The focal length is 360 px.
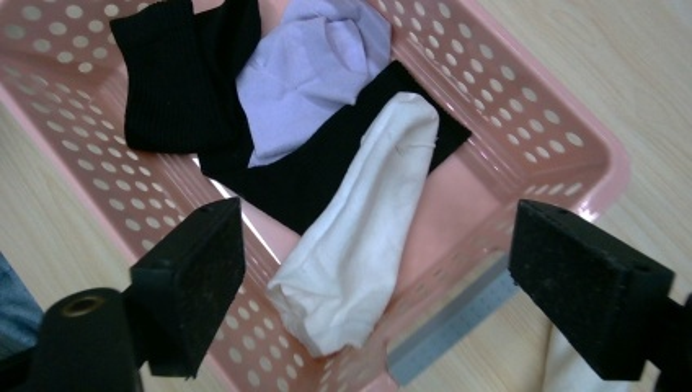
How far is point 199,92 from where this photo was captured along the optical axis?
0.230m

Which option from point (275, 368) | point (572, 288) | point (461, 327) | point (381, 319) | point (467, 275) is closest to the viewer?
point (572, 288)

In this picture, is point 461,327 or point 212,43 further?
point 212,43

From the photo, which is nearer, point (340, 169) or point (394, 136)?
point (394, 136)

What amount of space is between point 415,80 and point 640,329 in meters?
0.200

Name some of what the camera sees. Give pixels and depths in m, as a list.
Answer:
- white sock (368,227): 0.223 m

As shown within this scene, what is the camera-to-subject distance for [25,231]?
277 millimetres

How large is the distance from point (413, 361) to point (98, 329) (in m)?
0.136

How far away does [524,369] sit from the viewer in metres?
0.231

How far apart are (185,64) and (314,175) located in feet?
0.356

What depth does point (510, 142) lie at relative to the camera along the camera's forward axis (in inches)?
8.63

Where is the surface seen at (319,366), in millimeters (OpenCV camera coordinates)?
(-17, 110, 227)

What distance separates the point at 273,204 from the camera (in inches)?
9.28

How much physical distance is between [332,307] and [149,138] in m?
0.167

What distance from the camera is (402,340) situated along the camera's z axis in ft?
0.575

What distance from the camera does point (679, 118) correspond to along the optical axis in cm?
22.5

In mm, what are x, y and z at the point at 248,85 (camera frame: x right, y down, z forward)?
(-65, -75, 240)

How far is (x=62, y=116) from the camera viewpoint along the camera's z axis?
21.1 centimetres
